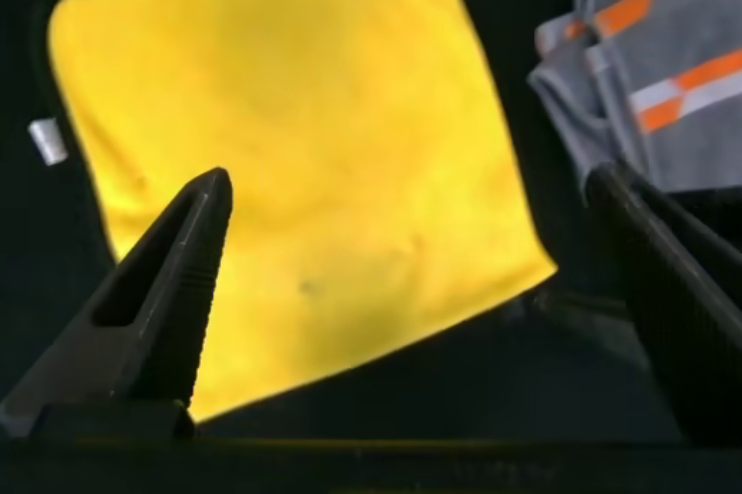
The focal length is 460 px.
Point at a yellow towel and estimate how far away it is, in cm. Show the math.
Location: (308, 165)
Opposite edges: (103, 218), (494, 87)
Span in pixels = sqrt((494 - 103)^2 + (218 - 87)^2) = 412 px
Real span: about 27.9 cm
Depth = focal length * real span / span in pixels = 460 * 27.9 / 412 = 31.2 cm
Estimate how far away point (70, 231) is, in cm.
26.5
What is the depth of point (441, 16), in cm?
33.0
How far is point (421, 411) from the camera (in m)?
0.323
